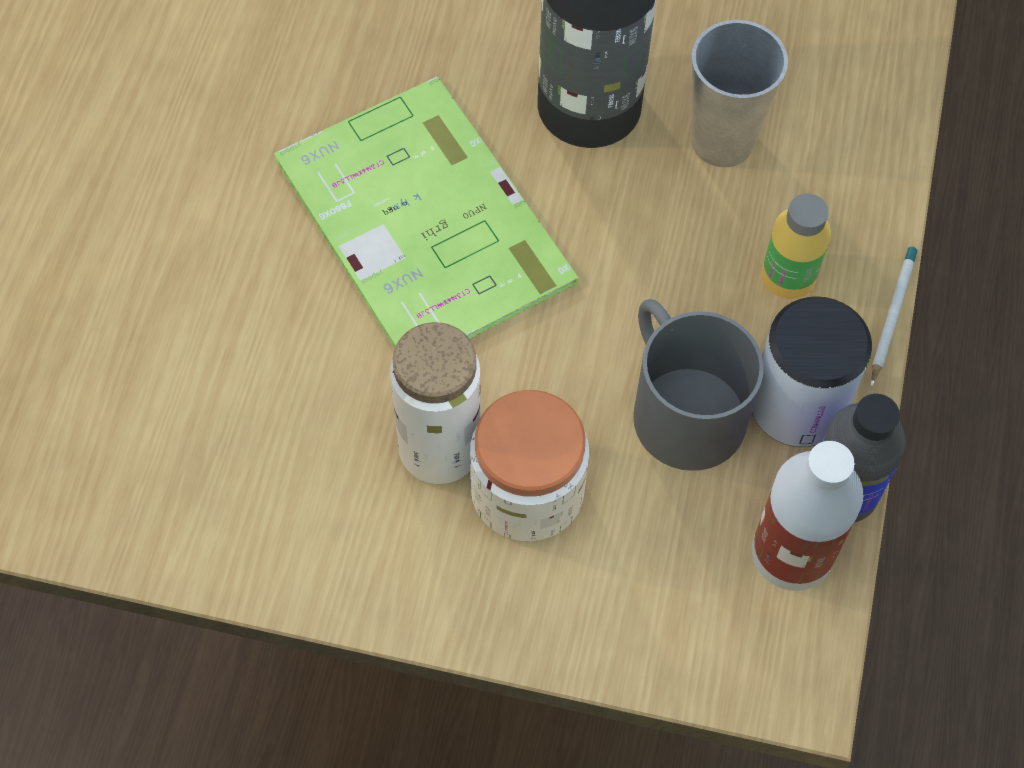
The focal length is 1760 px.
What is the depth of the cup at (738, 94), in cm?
147.9
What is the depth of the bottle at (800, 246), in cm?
132.8
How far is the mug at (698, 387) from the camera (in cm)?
135.0
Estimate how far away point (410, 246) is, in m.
1.41
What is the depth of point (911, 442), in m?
2.31
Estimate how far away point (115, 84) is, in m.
1.48
